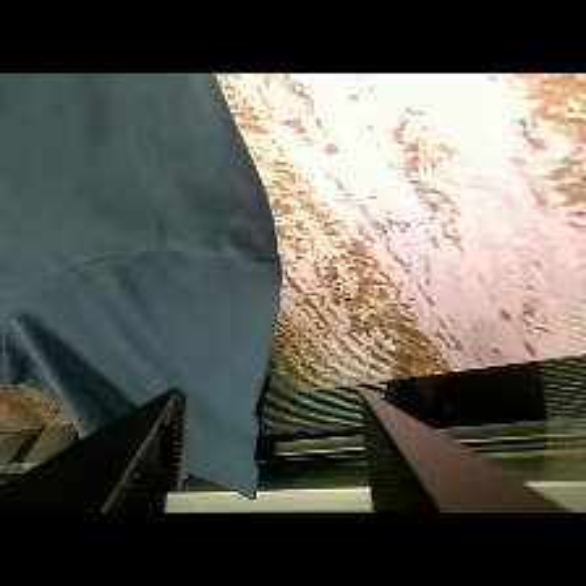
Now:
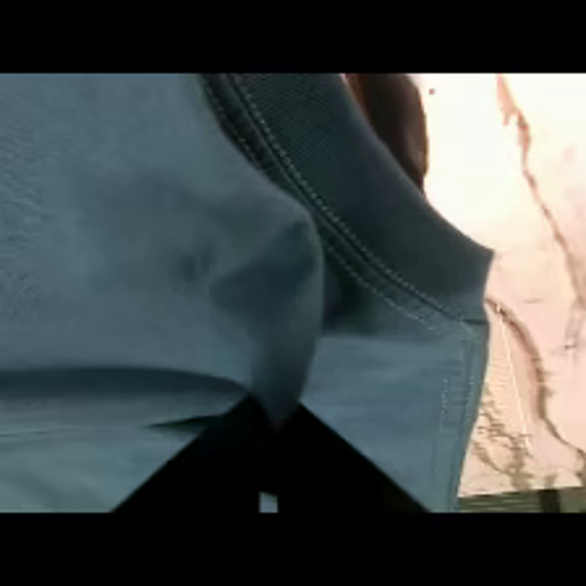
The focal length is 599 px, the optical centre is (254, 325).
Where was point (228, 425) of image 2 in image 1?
on the gripper
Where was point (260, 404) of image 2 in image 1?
on the gripper
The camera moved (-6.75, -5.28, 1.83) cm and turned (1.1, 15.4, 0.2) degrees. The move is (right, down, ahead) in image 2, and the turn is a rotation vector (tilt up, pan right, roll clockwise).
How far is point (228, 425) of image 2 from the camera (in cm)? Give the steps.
Match in image 1: it moves with the camera, so can't triangulate
Depth ~ 13.6 cm
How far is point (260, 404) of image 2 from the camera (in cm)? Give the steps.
Match in image 1: it moves with the camera, so can't triangulate
Depth ~ 15.3 cm
